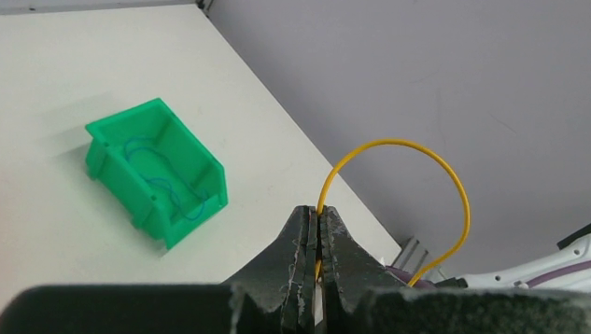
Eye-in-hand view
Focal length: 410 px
- How far from the surface at [560, 235] is the surface at [373, 189]? No need to be exact. Reply in plain English.
- The 3D distance between the surface at [373, 189] and the surface at [560, 235] comes to 0.37 m.
- The surface at [461, 130] or the surface at [373, 189]: which one is nearer the camera? Reply in plain English.
- Looking at the surface at [461, 130] and the surface at [373, 189], the camera sits closer to the surface at [461, 130].
- Of the surface at [237, 213] and the surface at [169, 242], which is a longer way from the camera? Reply in plain English.
- Measured from the camera, the farther of the surface at [237, 213] and the surface at [169, 242] is the surface at [237, 213].
- how far away is the surface at [560, 235] from the camera in this shot
No need to be exact. Reply in plain English.
- The surface at [560, 235] is at a depth of 0.70 m.
- Depth to the surface at [76, 151], please. No need to be exact. Reply in plain English.
- Relative to the camera, the surface at [76, 151] sits at a depth of 0.57 m.
- What distance is there between the surface at [169, 242] and the surface at [414, 78]? No need to be exact. Reply in plain English.
- Taking depth into account, the surface at [169, 242] and the surface at [414, 78] are 0.51 m apart.
- Camera-to-surface at [414, 78] range? No need to be exact. Reply in plain English.
- The surface at [414, 78] is at a depth of 0.74 m.
- Could you tell me how far apart the surface at [461, 130] and the surface at [237, 213] really are? No need to be exact. Reply in plain English.
- Going straight from the surface at [461, 130] to the surface at [237, 213] covers 0.43 m.
